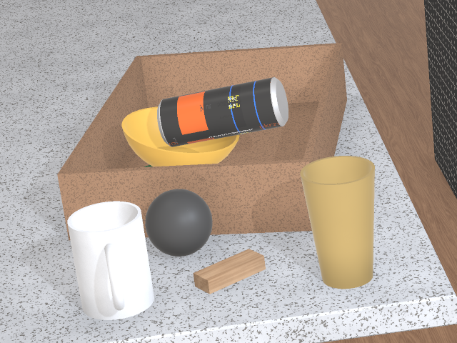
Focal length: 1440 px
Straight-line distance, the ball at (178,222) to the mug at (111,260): 0.14 m.
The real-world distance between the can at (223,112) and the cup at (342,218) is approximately 0.27 m.
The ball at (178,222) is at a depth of 1.39 m.
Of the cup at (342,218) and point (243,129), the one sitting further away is point (243,129).
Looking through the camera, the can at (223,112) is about 1.52 m away.
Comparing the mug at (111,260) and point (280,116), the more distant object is point (280,116).
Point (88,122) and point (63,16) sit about 0.52 m from each other.
